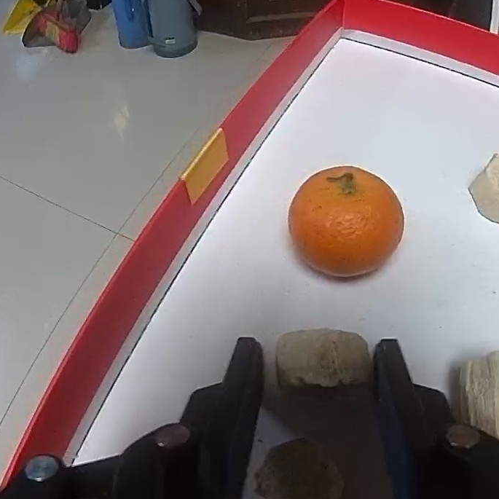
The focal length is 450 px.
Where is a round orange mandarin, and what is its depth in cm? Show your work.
Location: (346, 221)
Opposite edges: (293, 197), (396, 248)
Size in the image = √((396 − 293)² + (248 − 197)²) = 115 px
Real size ≈ 3.5 cm
Distance = focal length × real size ÷ size in the image = 450 × 3.5 ÷ 115 = 13.7 cm
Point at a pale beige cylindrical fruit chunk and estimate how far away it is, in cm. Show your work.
Location: (323, 360)
Opposite edges: (274, 358), (371, 358)
Size in the image = 371 − 274 = 97 px
Real size ≈ 2.5 cm
Distance = focal length × real size ÷ size in the image = 450 × 2.5 ÷ 97 = 11.6 cm
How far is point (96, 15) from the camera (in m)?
1.593
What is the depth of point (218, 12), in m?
1.427
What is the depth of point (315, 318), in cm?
13.7
